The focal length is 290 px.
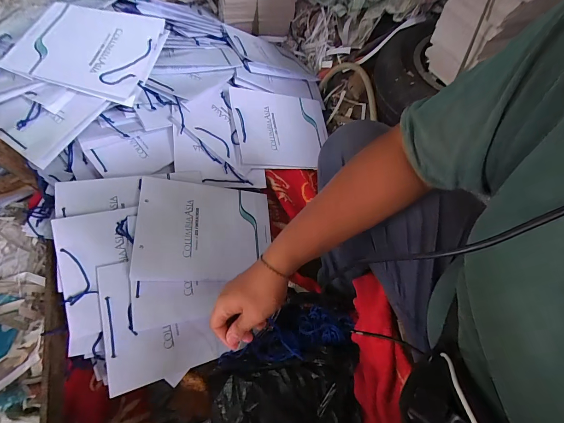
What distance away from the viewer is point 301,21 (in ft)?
3.794

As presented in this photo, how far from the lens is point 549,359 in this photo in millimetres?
219

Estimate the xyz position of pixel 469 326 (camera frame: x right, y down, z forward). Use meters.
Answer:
(0.189, 0.116, 0.296)

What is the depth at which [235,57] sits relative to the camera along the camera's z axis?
0.943m

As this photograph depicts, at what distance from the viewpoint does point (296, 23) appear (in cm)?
116.5

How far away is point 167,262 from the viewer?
678 mm

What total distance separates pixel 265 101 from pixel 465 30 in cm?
55.9

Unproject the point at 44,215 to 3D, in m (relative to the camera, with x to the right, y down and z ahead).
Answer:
(-0.614, 0.010, 0.761)

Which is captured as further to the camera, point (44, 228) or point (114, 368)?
point (44, 228)

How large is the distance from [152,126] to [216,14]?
2.691 feet

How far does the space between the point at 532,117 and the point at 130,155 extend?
0.839 metres

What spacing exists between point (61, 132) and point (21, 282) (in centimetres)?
44.4

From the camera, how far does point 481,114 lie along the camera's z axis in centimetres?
26.0

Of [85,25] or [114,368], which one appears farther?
[85,25]

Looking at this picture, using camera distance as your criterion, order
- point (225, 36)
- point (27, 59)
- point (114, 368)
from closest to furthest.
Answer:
point (114, 368) < point (27, 59) < point (225, 36)

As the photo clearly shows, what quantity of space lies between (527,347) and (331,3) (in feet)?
4.051

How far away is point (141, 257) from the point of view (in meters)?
0.658

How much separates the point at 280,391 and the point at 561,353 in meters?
0.535

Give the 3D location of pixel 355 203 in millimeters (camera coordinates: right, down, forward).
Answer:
(93, -10, 371)

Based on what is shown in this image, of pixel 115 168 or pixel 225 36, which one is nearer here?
pixel 115 168

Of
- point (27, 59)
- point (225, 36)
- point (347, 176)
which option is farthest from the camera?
point (225, 36)

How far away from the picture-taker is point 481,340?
0.907 ft

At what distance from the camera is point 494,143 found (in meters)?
0.257
